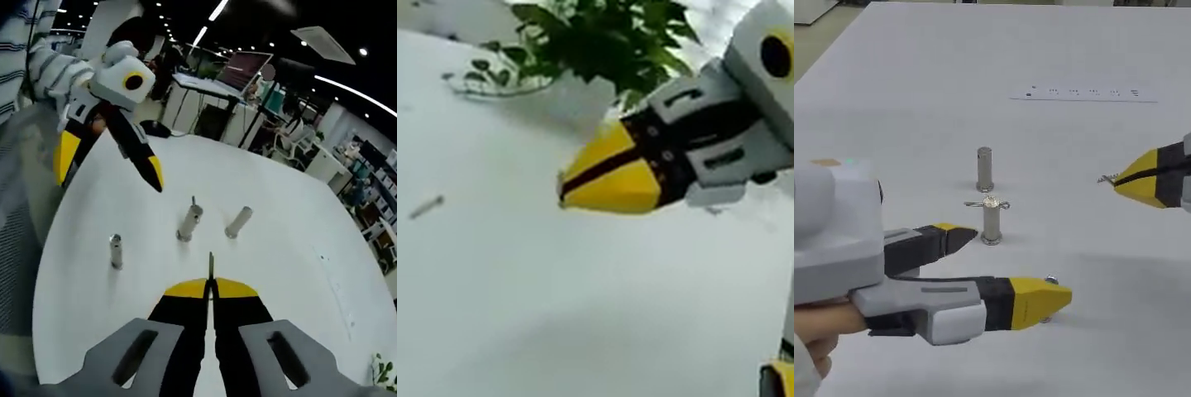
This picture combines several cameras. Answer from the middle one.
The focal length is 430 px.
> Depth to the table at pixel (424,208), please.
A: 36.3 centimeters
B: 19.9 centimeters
A
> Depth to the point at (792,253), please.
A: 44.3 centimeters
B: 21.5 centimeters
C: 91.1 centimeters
C
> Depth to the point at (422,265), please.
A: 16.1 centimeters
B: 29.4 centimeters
B
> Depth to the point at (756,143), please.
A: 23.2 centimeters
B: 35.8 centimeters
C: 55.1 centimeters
A
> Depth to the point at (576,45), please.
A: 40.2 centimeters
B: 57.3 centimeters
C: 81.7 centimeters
C
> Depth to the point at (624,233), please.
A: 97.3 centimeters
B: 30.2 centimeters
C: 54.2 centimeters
C
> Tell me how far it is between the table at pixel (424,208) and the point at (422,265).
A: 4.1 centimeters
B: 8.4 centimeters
B
